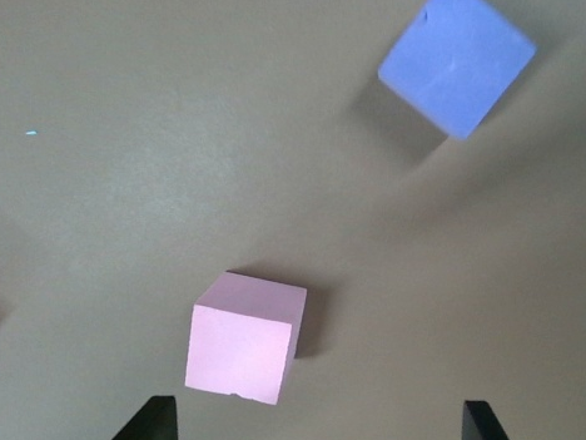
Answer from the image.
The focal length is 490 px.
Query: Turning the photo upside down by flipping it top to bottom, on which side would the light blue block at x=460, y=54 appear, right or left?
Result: right
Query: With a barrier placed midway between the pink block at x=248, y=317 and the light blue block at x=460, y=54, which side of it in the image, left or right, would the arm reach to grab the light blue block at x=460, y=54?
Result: right
